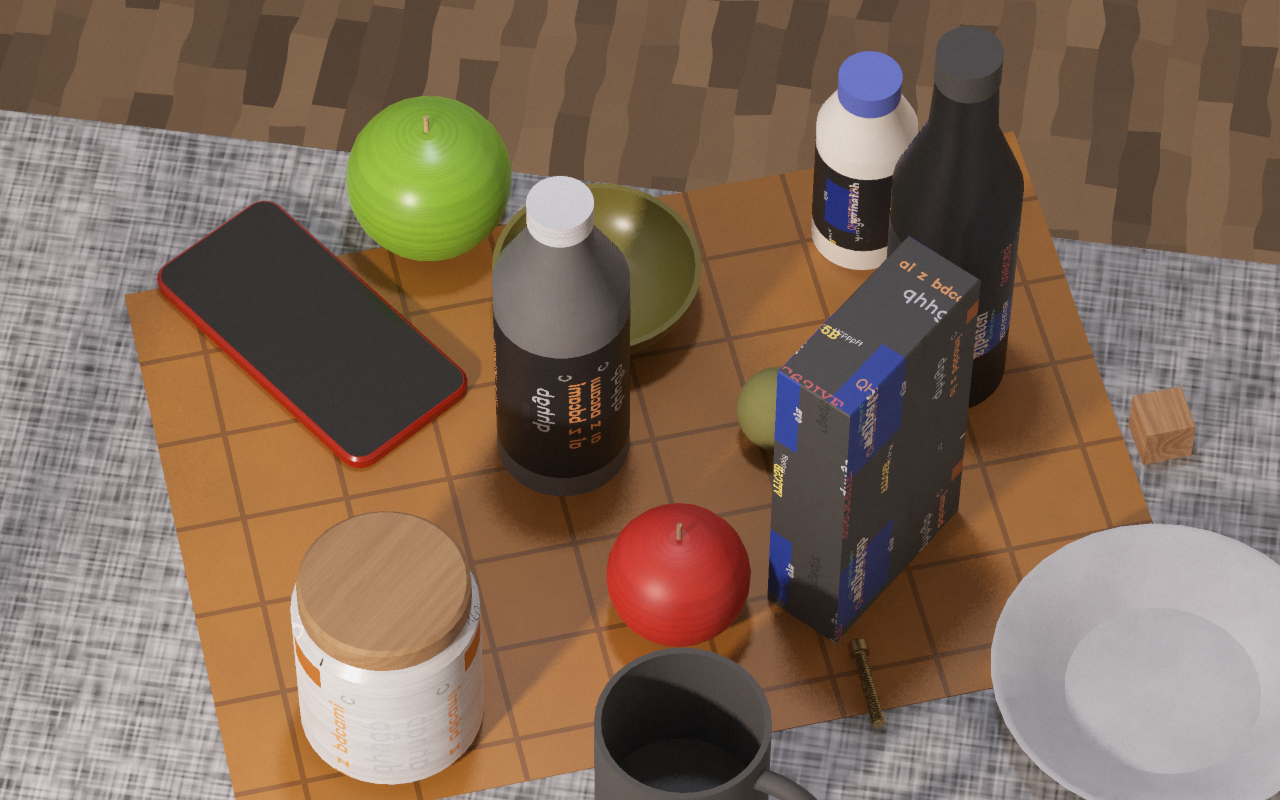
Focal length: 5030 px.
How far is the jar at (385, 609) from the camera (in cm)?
233.9
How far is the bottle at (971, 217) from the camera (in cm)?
226.5
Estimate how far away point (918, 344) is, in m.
2.18
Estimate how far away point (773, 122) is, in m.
3.35
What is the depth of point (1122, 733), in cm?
227.4
